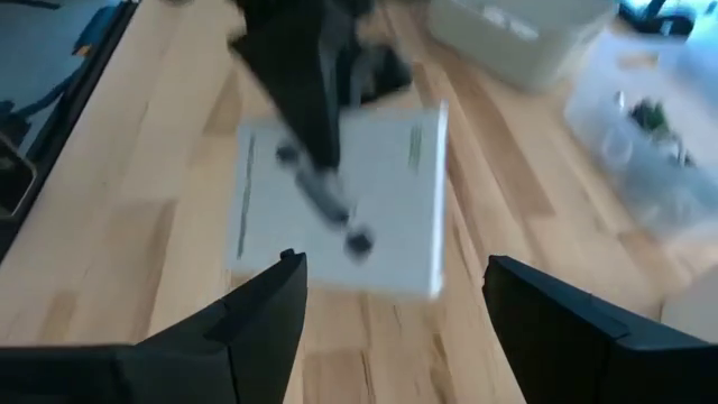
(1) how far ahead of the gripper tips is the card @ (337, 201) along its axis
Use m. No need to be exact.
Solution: 0.06 m.
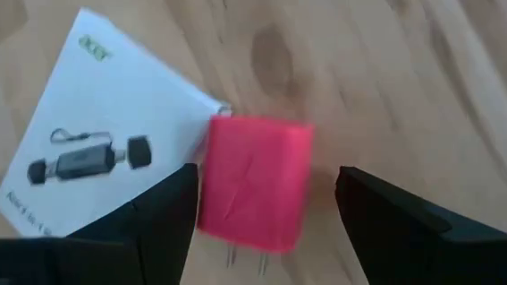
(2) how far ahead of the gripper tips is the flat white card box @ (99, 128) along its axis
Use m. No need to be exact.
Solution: 0.02 m.
